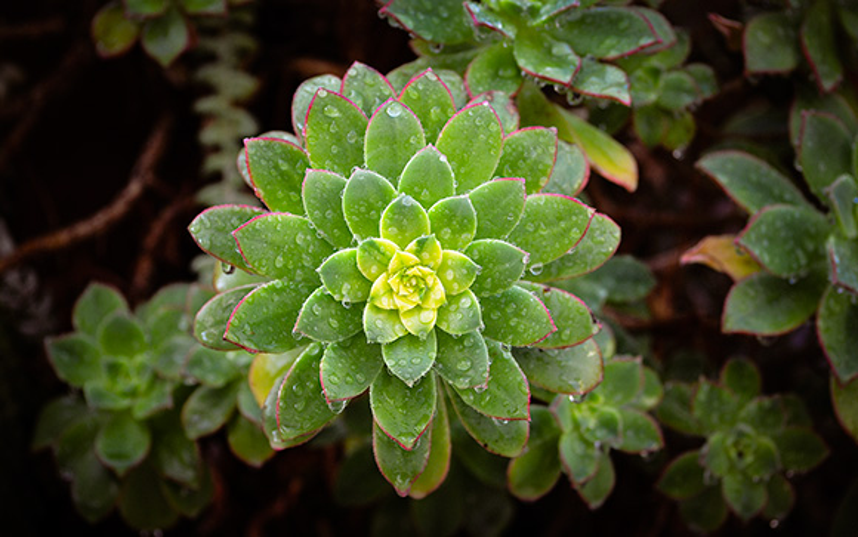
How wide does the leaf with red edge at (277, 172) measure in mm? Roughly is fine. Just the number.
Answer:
22
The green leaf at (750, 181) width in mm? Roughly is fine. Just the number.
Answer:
17
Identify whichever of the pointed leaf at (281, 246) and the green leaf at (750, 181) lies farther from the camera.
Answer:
green leaf
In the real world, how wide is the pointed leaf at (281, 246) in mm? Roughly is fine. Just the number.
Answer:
16
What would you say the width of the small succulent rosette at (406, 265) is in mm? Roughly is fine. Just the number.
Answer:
106
